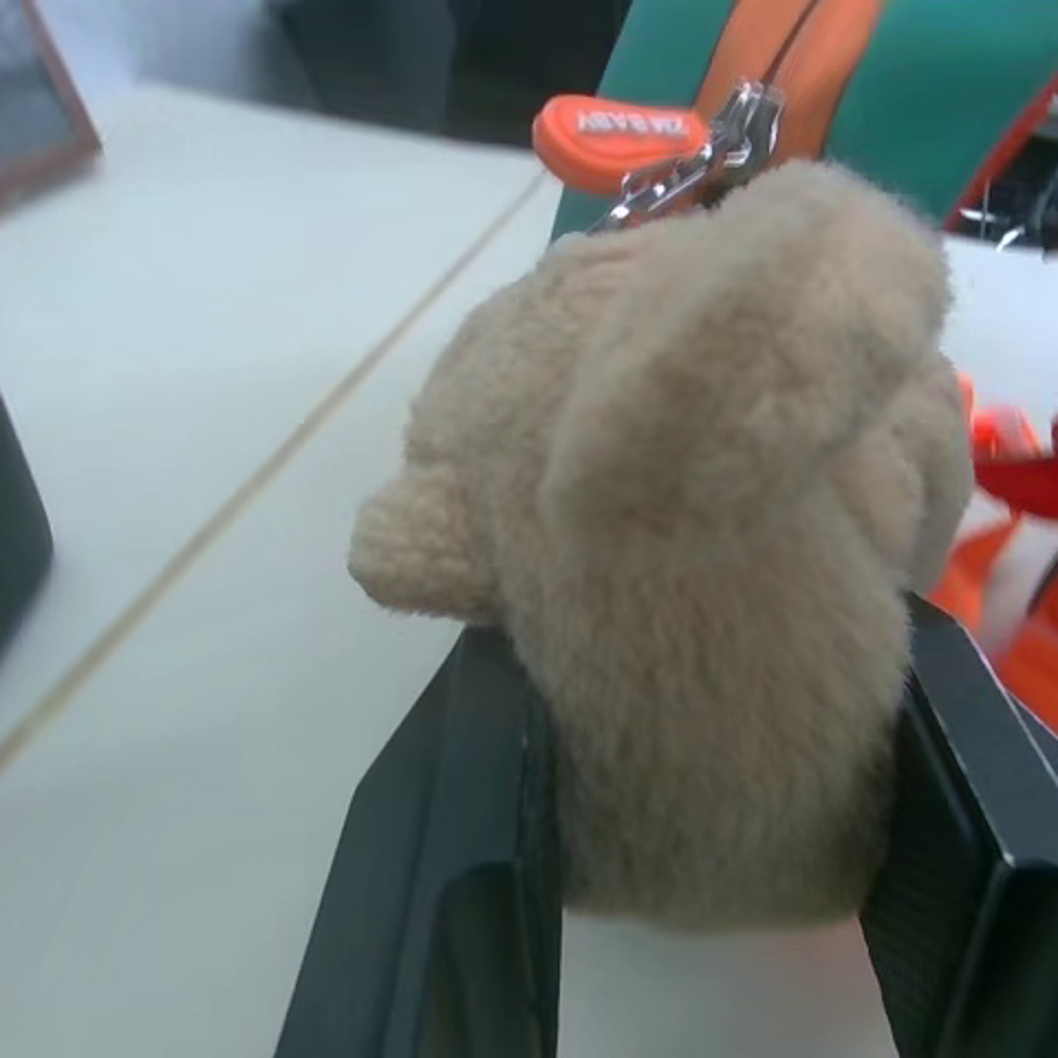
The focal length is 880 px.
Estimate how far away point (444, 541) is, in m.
0.074
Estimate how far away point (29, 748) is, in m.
0.287
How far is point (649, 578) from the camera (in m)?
0.064
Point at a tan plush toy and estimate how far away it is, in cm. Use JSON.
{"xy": [710, 532], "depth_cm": 6.2}
